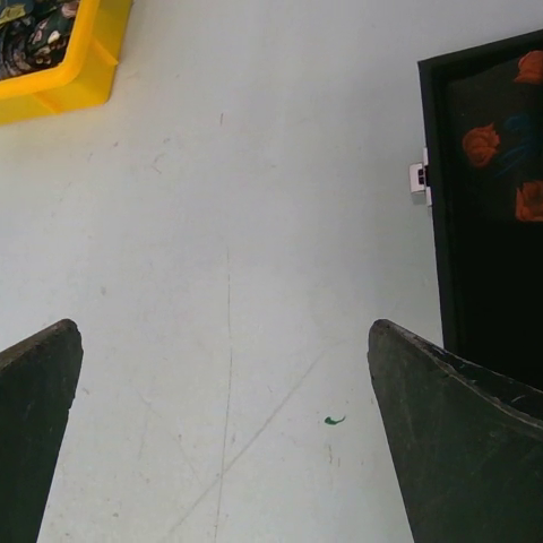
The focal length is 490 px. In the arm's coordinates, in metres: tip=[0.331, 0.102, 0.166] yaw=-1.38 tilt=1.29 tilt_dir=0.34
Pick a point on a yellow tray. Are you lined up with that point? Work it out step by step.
Yellow tray: pixel (69, 87)
Going straight down, the gripper lands at: (351, 390)
Gap right in the image ~ -0.206 m
Gap up in the image ~ 0.267 m
Image right, in the arm's axes = (cos(yaw), sin(yaw)) = (cos(-1.38), sin(-1.38)) = (0.190, -0.982)
Image up, in the arm's axes = (-sin(yaw), cos(yaw)) = (0.982, 0.190)
Move = gap right * image right + gap up * image up = -0.206 * (0.190, -0.982) + 0.267 * (0.982, 0.190) = (0.223, 0.253) m
Target = tip + move = (0.331, 0.102) + (0.223, 0.253) = (0.554, 0.355) m
Length of the move = sqrt(0.223**2 + 0.253**2) = 0.337 m
Lined up (within 0.02 m)? 0.337 >= 0.02, so no
